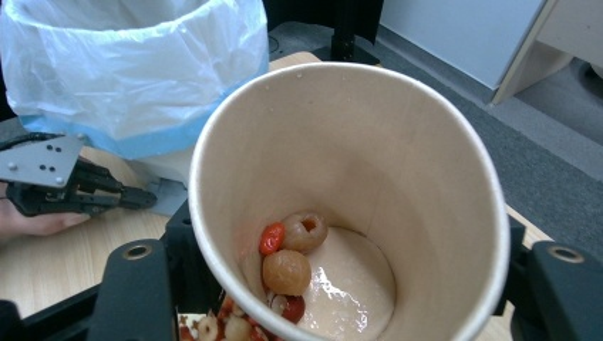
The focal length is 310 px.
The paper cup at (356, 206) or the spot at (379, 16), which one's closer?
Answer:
The paper cup at (356, 206).
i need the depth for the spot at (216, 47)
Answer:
276 millimeters.
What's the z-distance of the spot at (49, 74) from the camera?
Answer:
275 millimeters.
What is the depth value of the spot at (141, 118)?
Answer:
272 millimeters.
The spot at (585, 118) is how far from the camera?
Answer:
1354 millimeters.
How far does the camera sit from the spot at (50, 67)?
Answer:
266 millimeters.
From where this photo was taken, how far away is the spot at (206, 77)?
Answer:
278 millimeters.
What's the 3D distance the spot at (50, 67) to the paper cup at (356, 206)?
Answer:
289 millimeters.
